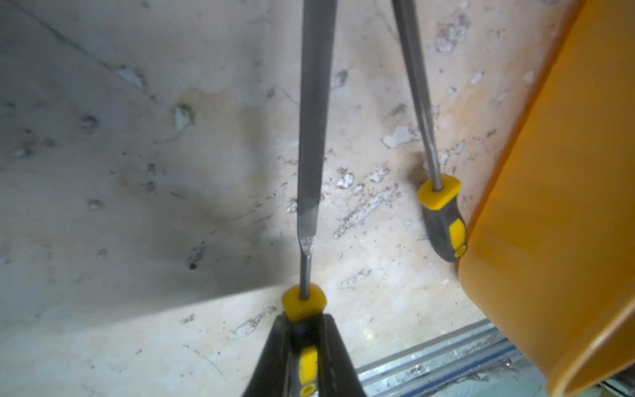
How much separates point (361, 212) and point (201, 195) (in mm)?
72

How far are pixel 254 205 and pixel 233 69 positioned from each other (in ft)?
0.151

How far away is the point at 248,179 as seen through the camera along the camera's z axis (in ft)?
0.281

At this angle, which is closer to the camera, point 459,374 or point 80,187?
point 80,187

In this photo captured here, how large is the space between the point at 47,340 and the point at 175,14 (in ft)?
0.403

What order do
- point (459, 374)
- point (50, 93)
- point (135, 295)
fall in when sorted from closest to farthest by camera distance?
point (50, 93)
point (135, 295)
point (459, 374)

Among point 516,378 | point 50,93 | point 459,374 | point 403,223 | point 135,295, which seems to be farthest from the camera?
point 516,378

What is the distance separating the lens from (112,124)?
0.218ft

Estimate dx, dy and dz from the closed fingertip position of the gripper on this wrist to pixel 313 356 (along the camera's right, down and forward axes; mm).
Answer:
(2, 4, -13)

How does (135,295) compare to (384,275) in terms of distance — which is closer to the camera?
(135,295)

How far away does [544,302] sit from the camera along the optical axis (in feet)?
0.326

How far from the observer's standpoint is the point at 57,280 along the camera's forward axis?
0.260 feet

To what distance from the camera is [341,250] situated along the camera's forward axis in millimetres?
116

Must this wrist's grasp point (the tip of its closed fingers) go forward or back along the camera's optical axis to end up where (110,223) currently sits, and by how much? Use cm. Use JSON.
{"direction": "back", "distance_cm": 1.8}

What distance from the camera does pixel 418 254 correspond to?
13.8 centimetres

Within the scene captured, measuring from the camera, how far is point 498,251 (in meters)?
0.121

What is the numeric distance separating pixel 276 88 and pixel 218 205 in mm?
46

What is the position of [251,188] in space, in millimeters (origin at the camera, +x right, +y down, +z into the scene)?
(-22, -4, 88)

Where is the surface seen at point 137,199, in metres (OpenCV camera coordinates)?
(-0.059, 0.000, 0.077)

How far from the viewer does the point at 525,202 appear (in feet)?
0.364

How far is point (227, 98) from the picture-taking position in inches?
2.87

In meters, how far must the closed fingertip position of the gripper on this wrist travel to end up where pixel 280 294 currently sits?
0.025

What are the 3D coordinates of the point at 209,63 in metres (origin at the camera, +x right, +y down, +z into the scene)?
(-0.030, -0.039, 0.068)

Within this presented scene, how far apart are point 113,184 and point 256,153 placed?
0.047 meters

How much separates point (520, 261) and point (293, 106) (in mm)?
130

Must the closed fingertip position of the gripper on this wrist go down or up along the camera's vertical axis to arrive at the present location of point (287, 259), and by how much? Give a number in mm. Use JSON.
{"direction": "up", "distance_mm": 23}

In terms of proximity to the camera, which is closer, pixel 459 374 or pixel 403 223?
pixel 403 223
